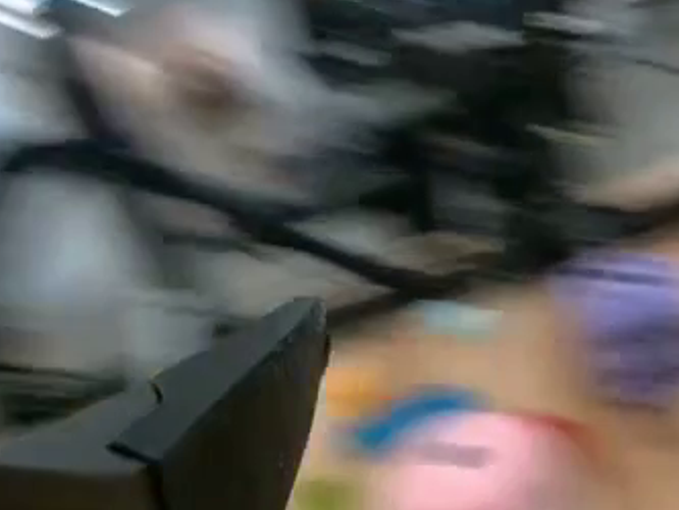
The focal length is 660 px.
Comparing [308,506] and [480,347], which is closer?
[308,506]

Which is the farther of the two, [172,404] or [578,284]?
[578,284]

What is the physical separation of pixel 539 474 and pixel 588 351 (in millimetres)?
118

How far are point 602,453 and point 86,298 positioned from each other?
0.669 meters

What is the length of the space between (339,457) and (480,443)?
0.617 ft

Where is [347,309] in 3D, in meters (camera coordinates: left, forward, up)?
(-0.011, 0.698, -0.055)

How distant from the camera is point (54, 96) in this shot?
0.648m

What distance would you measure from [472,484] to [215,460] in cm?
27.2

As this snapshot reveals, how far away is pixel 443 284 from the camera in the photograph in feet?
2.209

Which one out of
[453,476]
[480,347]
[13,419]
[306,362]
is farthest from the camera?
[13,419]

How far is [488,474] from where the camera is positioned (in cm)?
32.2

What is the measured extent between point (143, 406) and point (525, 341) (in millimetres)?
510

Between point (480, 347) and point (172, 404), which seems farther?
point (480, 347)

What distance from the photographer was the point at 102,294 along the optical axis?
874 millimetres

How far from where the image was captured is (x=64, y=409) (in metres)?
0.747

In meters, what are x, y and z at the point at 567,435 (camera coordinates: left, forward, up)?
(-0.152, 0.430, -0.121)

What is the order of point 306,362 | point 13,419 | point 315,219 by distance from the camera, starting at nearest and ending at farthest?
point 306,362
point 13,419
point 315,219

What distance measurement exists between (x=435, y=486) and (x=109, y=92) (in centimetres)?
49.4

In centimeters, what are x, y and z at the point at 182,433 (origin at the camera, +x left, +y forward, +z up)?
(1.5, 6.9, -1.7)

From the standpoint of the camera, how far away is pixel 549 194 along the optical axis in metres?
0.657

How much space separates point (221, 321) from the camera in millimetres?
777

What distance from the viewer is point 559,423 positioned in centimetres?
44.3

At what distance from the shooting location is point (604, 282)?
43.2cm
